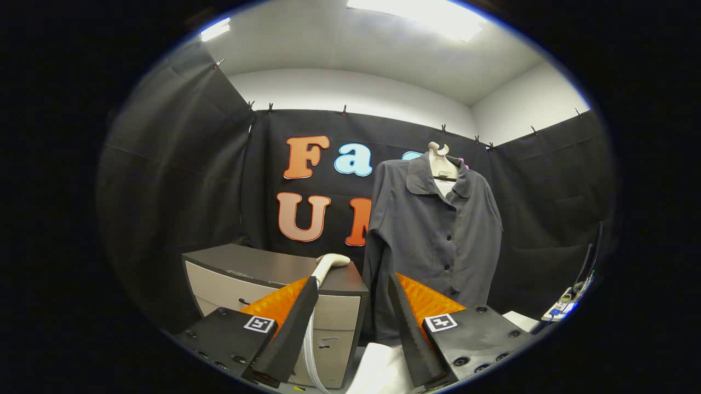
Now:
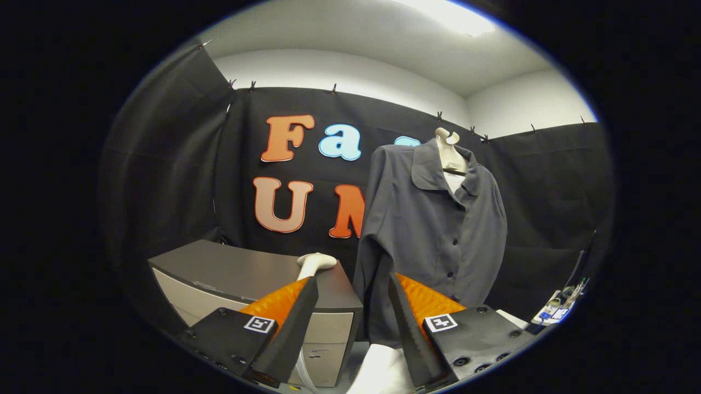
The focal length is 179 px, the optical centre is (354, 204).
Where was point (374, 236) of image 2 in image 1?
[376, 231]
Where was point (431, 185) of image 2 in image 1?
[423, 190]
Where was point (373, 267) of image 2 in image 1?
[377, 258]
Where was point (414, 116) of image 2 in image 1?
[420, 131]
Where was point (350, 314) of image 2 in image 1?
[358, 298]
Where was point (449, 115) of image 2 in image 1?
[454, 127]
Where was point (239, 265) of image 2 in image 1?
[265, 262]
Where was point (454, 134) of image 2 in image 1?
[445, 146]
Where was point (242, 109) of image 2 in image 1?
[263, 130]
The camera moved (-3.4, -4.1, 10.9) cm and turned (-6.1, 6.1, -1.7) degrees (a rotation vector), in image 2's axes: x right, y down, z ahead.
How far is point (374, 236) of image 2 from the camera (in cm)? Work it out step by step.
Same point in image 1: (376, 231)
Lens distortion: small
Without the rotation = (376, 231) rotated by (6.1, -6.1, 1.7) degrees = (356, 212)
Disparity in y = 212 − 236 = -24 px
Pixels from centre = 212 − 204 = 8 px
Depth = (focal length × move down − pixels from centre × move ahead) / disparity = (179 × (-4.1) − 8 × 10.9) / (-24) = (-733.9 − 87.2) / (-24) = -821.1 / (-24) = 34.2 cm
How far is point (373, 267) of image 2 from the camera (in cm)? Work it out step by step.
Same point in image 1: (377, 258)
Lens distortion: too large to triangulate
Estimated depth ≈ 37.8 cm
